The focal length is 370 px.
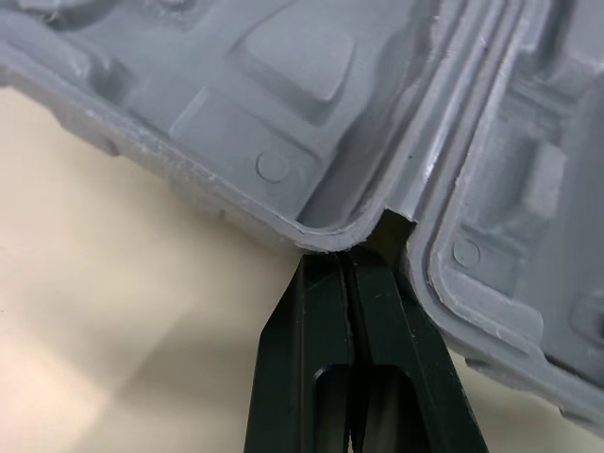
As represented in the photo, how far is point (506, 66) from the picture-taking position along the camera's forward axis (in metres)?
0.10

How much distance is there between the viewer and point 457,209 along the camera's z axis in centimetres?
8.3

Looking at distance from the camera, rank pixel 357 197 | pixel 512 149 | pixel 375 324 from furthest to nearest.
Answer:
pixel 512 149
pixel 357 197
pixel 375 324

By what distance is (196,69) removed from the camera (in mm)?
98

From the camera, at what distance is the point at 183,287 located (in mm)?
89

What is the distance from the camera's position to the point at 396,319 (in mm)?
63

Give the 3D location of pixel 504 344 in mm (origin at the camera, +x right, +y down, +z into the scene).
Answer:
(42, 25, 76)

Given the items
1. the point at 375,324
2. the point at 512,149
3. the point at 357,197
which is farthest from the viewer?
the point at 512,149

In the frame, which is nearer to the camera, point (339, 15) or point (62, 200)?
point (62, 200)

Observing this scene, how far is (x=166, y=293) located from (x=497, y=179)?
0.09 metres

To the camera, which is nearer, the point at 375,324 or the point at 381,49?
the point at 375,324

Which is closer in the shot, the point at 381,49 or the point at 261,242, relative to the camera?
the point at 261,242

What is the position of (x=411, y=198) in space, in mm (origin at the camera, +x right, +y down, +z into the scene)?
(24, -6, 80)

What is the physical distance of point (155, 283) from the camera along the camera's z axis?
3.53 inches

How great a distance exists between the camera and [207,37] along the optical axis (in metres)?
0.10

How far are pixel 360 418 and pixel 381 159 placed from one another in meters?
0.05

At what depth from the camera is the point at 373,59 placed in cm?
11.0

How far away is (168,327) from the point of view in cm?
8.8

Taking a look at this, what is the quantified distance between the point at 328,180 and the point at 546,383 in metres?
0.07

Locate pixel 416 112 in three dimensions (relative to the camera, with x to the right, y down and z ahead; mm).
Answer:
(28, -27, 90)

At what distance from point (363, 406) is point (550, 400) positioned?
0.158 ft

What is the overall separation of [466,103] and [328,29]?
4.8 centimetres
